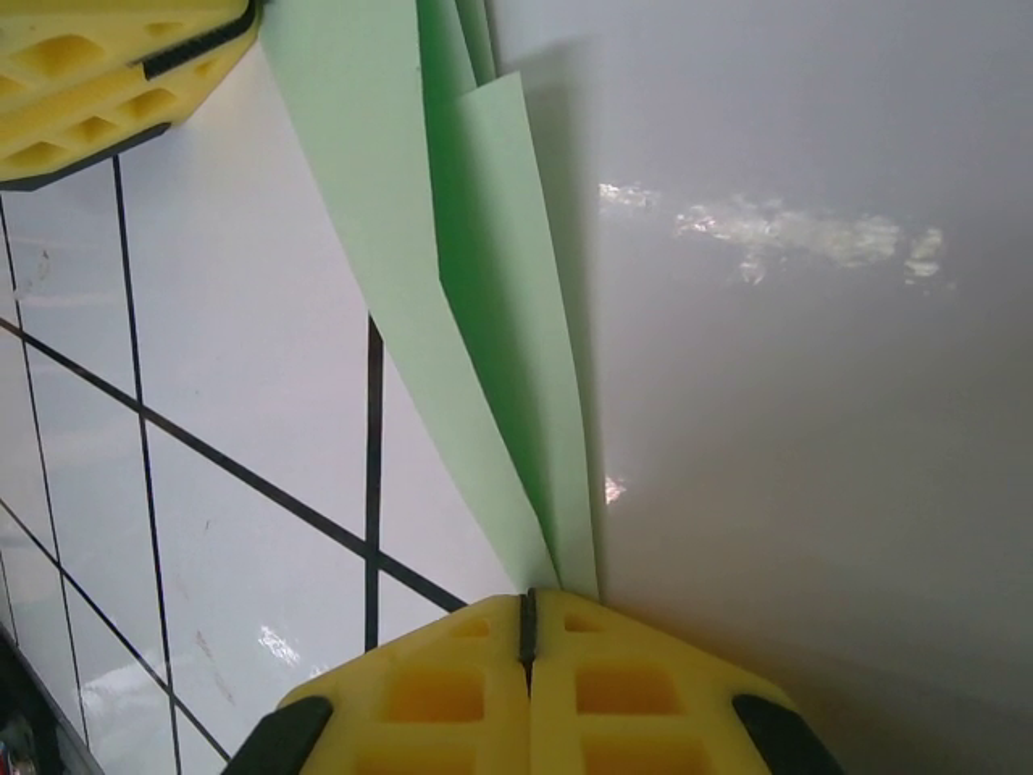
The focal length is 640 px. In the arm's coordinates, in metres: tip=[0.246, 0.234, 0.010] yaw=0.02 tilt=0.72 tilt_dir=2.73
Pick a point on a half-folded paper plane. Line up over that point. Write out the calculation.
Half-folded paper plane: at (486, 291)
Going straight down, the gripper lands at: (547, 617)
Gap right in the image ≈ -0.006 m
Gap up in the image ≈ 0.049 m
Image right, in the arm's axes = (cos(yaw), sin(yaw)) = (cos(0.02), sin(0.02)) = (1.000, 0.020)
Image up, in the arm's axes = (-sin(yaw), cos(yaw)) = (-0.020, 1.000)
Move = gap right × image right + gap up × image up = -0.006 × (1.000, 0.020) + 0.049 × (-0.020, 1.000) = (-0.007, 0.049) m
Target = tip + move = (0.246, 0.234) + (-0.007, 0.049) = (0.239, 0.283) m
Distance to move = √((-0.007)² + 0.049²) = 0.049 m
Lined up before moving (within 0.02 m)? 0.049 ≥ 0.02, so no
